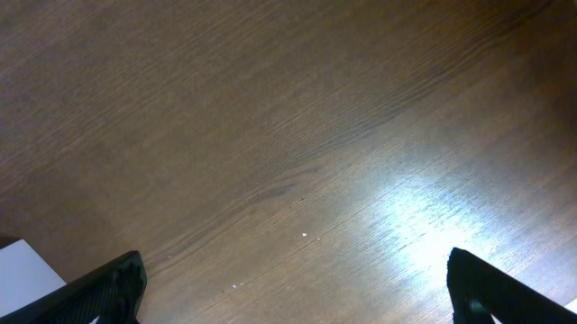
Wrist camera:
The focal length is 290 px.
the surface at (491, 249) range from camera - 15.5 inches
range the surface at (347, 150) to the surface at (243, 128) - 5.0 inches
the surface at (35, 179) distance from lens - 12.6 inches
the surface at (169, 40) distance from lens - 12.5 inches
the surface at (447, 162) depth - 14.5 inches
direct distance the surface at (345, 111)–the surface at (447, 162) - 5.9 inches
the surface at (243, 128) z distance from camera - 13.3 inches
